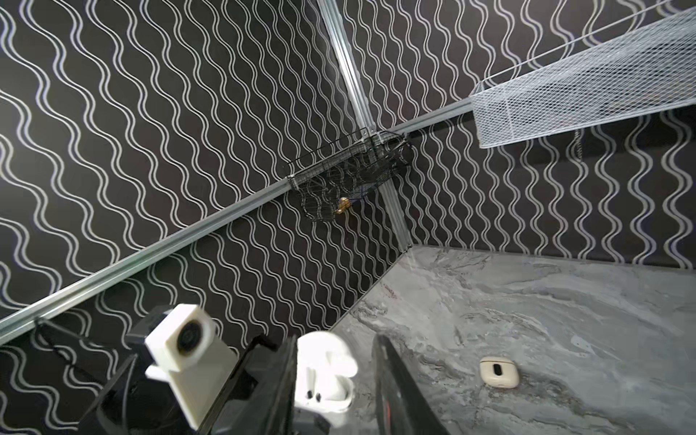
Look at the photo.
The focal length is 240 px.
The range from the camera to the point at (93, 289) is 412 mm.
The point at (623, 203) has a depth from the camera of 491 mm.
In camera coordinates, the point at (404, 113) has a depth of 751 mm.
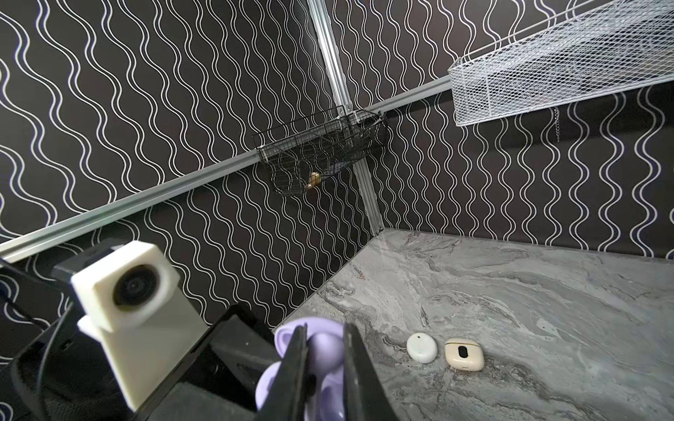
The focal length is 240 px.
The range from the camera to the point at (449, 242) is 662 mm.
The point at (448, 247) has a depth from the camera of 645 mm.
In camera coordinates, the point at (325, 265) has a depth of 780 mm.
